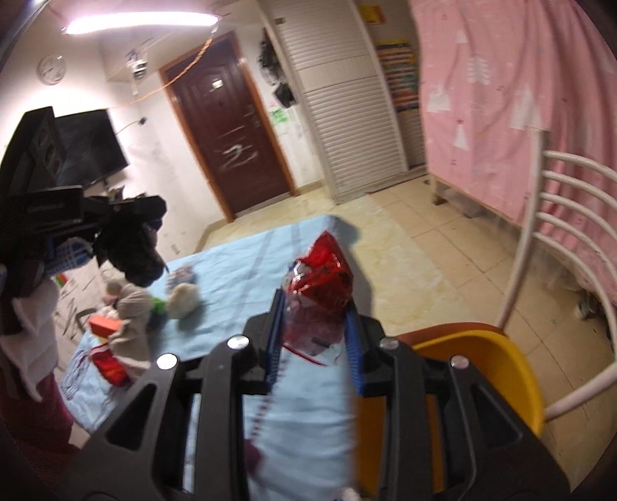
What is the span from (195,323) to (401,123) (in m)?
2.187

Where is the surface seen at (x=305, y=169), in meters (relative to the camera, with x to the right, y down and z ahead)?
(-0.076, -0.813, 2.552)

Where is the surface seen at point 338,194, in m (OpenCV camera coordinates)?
(0.228, -0.430, 2.084)

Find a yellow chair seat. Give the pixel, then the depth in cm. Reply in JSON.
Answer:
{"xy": [482, 358], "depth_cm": 23.7}

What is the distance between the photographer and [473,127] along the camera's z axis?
3.037 feet

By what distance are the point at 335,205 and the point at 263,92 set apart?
4.557 feet

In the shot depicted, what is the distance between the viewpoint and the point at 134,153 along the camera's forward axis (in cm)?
154.5

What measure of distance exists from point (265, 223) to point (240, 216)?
570mm

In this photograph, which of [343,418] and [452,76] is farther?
[452,76]

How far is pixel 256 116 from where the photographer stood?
218.7 cm

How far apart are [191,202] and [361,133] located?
1982 mm

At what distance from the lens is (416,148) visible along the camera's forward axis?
1980mm

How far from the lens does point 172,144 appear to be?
2114 mm

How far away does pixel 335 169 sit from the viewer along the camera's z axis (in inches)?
77.23

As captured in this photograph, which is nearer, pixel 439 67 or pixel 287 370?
pixel 287 370

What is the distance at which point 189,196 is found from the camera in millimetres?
2449

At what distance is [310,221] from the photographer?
37.8 centimetres

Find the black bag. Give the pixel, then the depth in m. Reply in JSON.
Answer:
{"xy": [135, 251], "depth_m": 0.130}

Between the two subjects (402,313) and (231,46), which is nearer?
(402,313)
